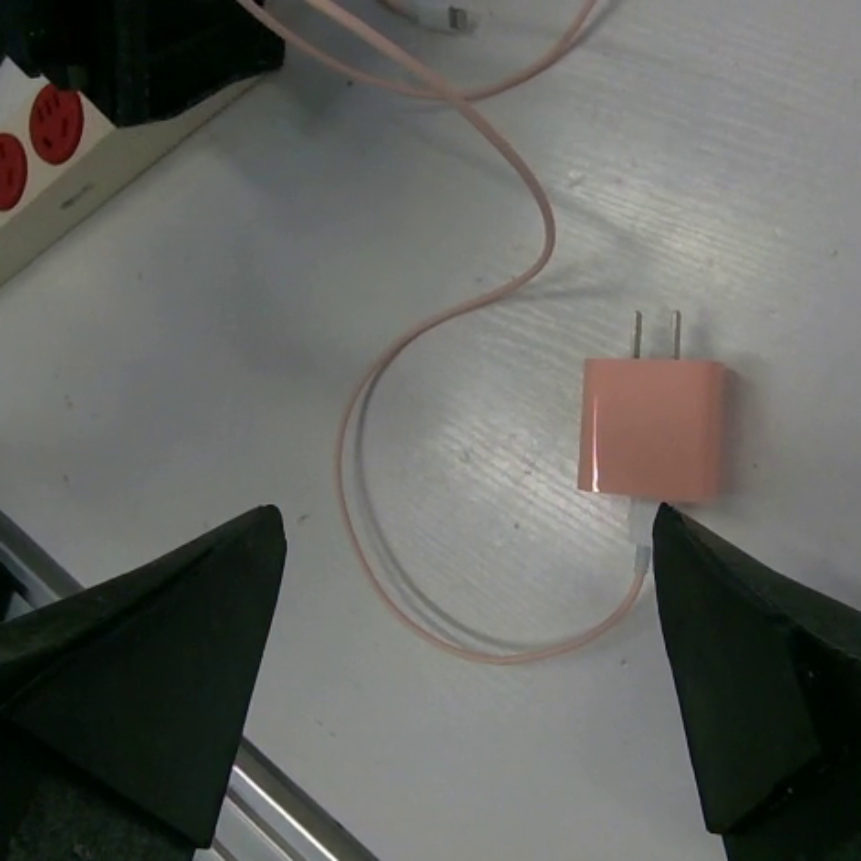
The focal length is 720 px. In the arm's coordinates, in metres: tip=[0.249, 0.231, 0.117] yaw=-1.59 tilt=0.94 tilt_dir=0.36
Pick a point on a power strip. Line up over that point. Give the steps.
Power strip: at (55, 163)
Going straight down, the gripper lands at: (594, 488)
Gap right in the image ≈ -0.255 m
Gap up in the image ≈ 0.138 m
Image right, in the arm's axes = (cos(yaw), sin(yaw)) = (cos(-1.59), sin(-1.59)) = (-0.019, -1.000)
Image up, in the arm's axes = (-sin(yaw), cos(yaw)) = (1.000, -0.019)
Move = gap right × image right + gap up × image up = -0.255 × (-0.019, -1.000) + 0.138 × (1.000, -0.019) = (0.143, 0.252) m
Goal = tip + move = (0.249, 0.231) + (0.143, 0.252) = (0.392, 0.483) m
Length of the move = √(0.143² + 0.252²) = 0.290 m
Lined up before the move (within 0.02 m)? 0.290 ≥ 0.02, so no
